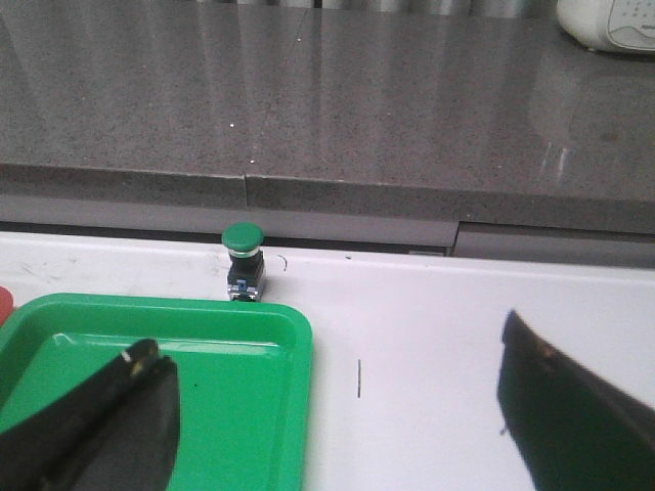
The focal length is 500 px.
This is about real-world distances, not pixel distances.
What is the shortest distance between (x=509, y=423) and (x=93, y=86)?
2.267ft

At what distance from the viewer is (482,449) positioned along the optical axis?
0.387 metres

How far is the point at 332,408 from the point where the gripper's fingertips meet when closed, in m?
0.314

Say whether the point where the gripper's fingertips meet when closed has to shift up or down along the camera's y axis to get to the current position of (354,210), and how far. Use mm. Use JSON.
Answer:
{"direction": "up", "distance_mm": 57}

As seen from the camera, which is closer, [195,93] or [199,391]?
[199,391]

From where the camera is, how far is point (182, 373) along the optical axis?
0.430 meters

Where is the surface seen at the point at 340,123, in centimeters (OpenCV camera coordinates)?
(1.9, -13.3, 60.8)

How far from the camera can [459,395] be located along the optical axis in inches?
16.70

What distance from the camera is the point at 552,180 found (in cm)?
51.9

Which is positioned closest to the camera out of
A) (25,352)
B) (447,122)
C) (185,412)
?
(185,412)

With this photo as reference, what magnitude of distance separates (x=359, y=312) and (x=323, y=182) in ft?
0.441

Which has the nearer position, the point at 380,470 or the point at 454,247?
the point at 380,470

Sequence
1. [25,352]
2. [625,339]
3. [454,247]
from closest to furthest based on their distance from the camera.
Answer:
[25,352], [625,339], [454,247]

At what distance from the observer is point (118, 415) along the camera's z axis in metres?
0.090

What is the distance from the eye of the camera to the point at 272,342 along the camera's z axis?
45.6cm

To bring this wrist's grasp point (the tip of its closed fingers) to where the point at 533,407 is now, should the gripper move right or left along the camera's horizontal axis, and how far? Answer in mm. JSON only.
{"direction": "right", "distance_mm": 38}

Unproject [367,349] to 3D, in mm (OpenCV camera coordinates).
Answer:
(40, 105, 460)

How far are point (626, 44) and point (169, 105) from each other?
68.8 cm

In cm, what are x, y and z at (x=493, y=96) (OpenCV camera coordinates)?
(22.8, -18.4, 68.2)

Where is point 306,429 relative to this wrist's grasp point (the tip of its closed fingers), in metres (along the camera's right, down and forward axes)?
(-0.017, 0.121, 0.279)

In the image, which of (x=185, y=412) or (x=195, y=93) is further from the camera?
(x=195, y=93)

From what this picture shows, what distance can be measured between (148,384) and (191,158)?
457 millimetres

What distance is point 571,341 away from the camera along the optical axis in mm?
474

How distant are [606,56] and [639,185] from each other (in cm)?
40.5

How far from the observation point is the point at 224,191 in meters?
0.518

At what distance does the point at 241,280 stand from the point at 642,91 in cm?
62.0

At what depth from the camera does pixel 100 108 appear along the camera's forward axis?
614mm
